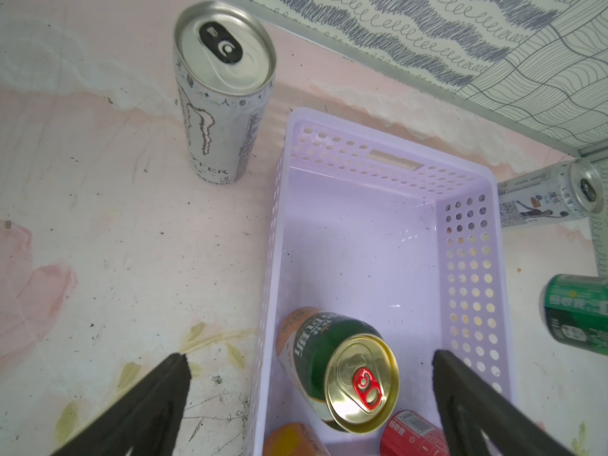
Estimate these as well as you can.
Input: depth from camera for the surface at (442, 212)
Output: 35.1 cm
Input: From the camera's viewpoint, is the surface at (596, 59) closer in than the dark green-white can at (344, 367)? (Y/N)
Output: N
Input: What depth would a depth sensor at the camera report for the surface at (393, 81)?
Output: 38.3 cm
